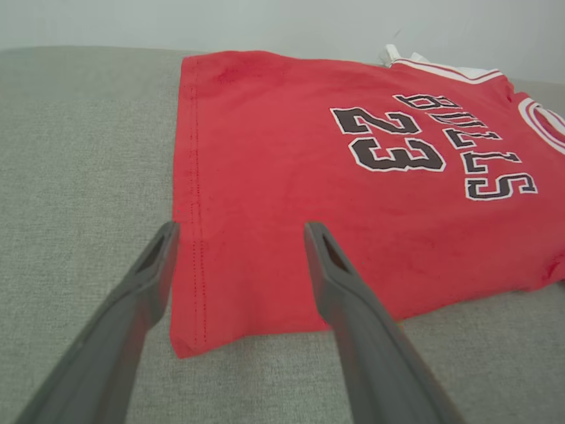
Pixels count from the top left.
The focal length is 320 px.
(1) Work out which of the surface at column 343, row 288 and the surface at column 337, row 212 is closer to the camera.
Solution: Should be the surface at column 343, row 288.
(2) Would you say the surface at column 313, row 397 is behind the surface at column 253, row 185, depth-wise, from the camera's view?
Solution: no
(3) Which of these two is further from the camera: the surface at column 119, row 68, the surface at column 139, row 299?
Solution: The surface at column 119, row 68 is the farther one.
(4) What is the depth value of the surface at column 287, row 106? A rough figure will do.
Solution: About 28 centimetres from the camera.
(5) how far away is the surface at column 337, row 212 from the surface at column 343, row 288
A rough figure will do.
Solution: approx 14 centimetres
